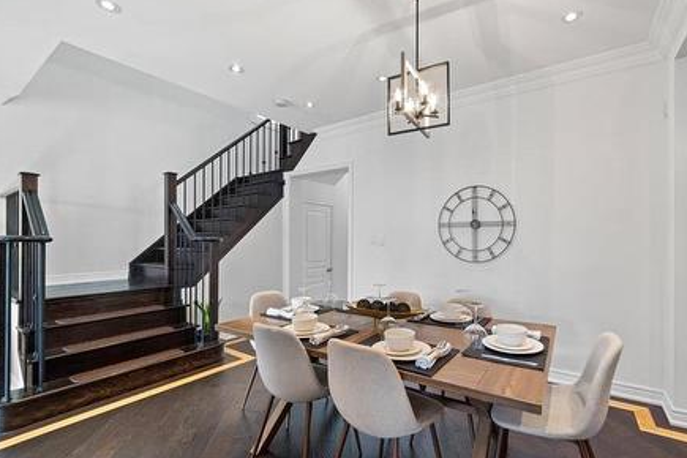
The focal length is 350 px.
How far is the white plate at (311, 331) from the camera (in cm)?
202.5
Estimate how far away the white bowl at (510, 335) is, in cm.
172.6
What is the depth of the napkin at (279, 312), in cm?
236.0
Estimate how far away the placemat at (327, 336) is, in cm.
196.7
